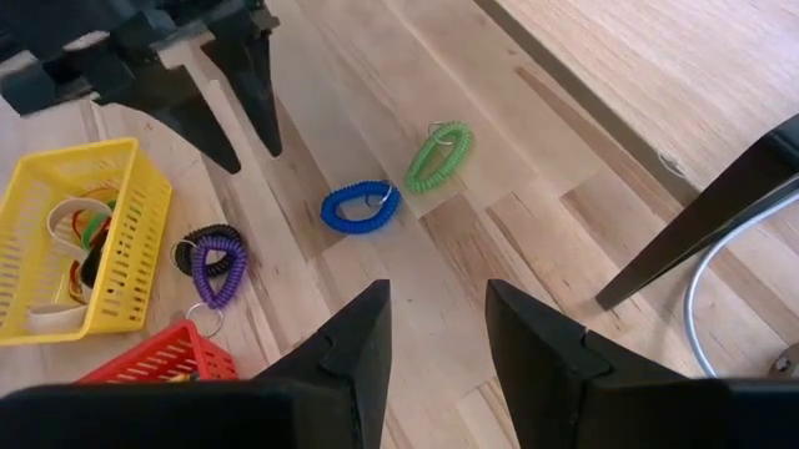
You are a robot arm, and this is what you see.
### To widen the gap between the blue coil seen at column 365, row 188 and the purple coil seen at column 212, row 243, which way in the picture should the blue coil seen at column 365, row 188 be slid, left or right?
right

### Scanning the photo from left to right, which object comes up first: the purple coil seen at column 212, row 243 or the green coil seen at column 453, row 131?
the purple coil

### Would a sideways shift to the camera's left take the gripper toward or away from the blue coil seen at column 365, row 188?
toward

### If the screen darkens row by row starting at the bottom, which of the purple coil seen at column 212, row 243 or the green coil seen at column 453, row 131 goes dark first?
the purple coil

